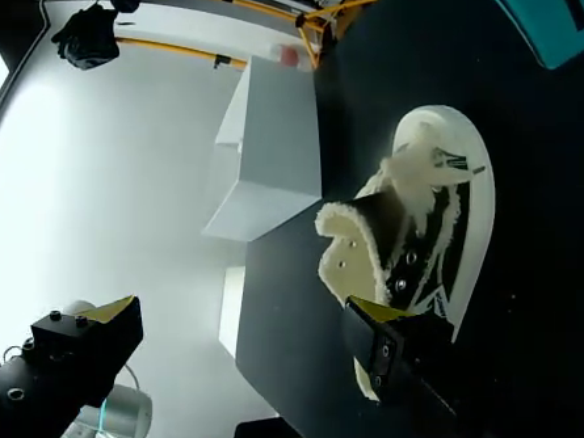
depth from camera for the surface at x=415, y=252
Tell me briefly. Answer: About 16.8 cm from the camera.
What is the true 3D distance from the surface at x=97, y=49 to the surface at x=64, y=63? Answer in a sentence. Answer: It comes to 81.2 cm.
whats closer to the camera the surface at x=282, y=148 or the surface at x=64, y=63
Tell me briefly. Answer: Should be the surface at x=282, y=148.
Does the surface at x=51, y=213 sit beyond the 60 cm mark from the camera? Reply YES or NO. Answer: YES
